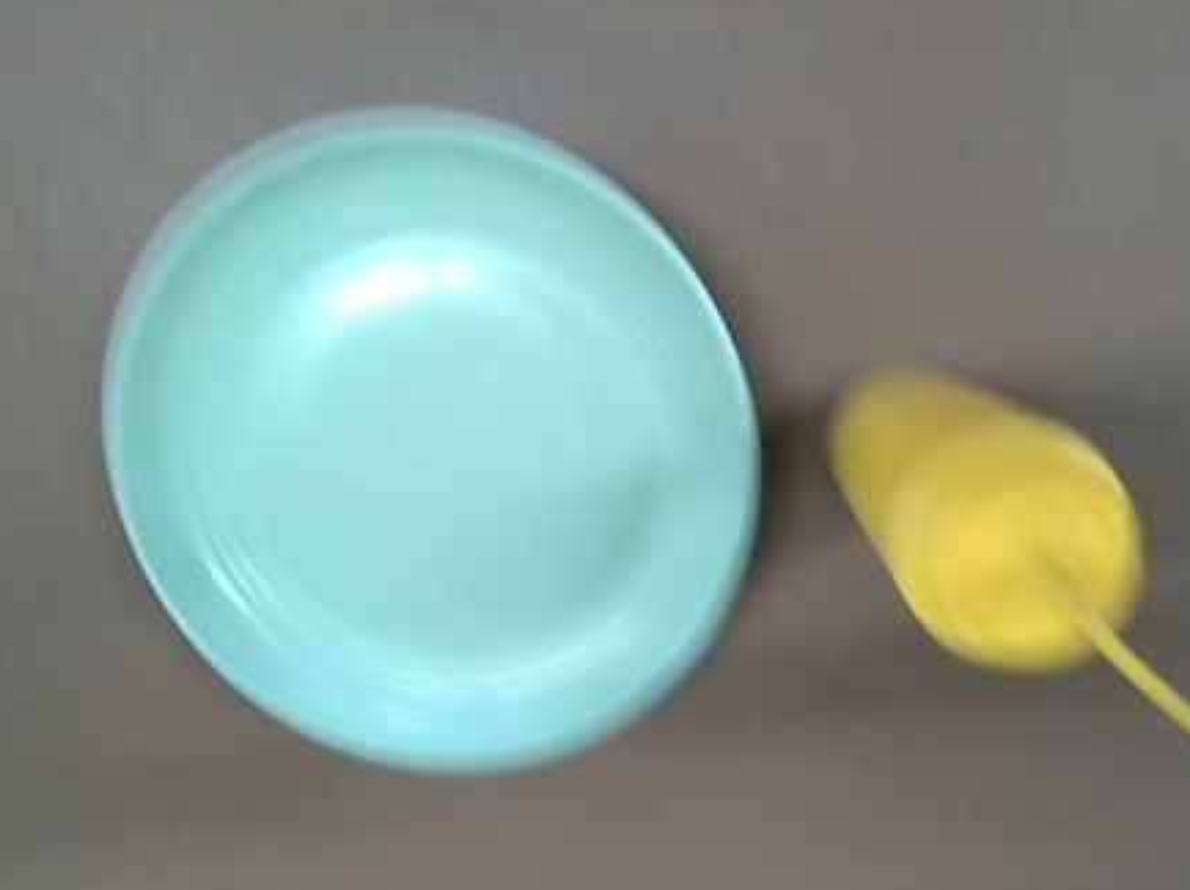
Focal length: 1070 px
Q1. check: width of the mint green plate at (427, 421) < 0.41 metres? Yes or no?
A1. Yes

